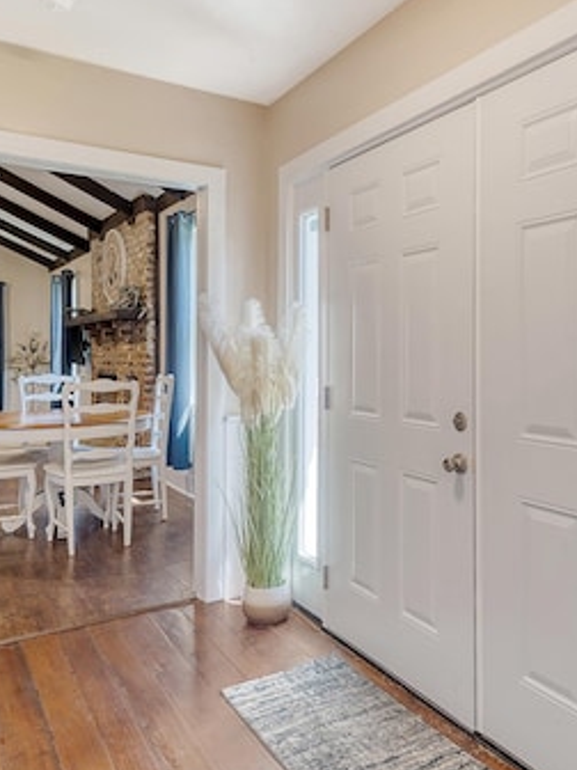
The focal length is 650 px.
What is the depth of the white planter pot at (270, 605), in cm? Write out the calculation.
Endpoints: (242, 605), (292, 605)
True span ≈ 21.9 cm
Span in pixels = 292 − 242 = 50 px
Depth = focal length × true span / span in pixels = 650 × 21.9 / 50 = 284.7 cm
